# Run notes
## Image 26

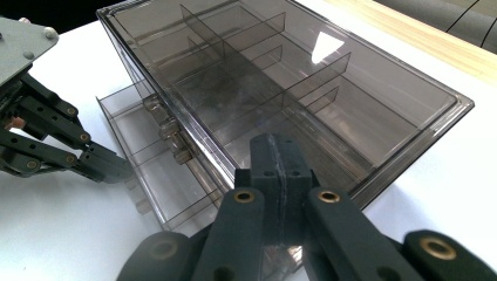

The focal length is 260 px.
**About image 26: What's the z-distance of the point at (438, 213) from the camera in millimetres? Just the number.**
201

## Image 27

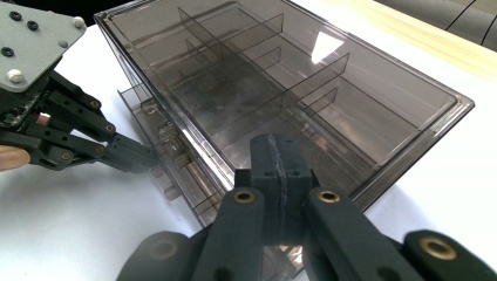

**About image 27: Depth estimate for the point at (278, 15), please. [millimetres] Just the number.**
224

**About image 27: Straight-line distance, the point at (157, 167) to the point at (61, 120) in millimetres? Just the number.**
83

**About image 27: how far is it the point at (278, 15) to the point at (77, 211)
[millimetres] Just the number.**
246

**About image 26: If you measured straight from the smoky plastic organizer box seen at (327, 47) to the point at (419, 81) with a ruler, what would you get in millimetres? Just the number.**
75

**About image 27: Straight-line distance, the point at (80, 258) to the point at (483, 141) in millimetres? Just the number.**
363

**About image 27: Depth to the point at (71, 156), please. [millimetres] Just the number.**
178

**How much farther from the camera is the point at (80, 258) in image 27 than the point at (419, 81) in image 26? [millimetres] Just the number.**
45

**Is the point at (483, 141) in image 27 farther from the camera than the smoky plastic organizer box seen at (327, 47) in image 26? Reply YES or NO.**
YES

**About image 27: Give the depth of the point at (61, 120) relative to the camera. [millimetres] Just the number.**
196

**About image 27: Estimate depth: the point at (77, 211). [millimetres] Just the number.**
220

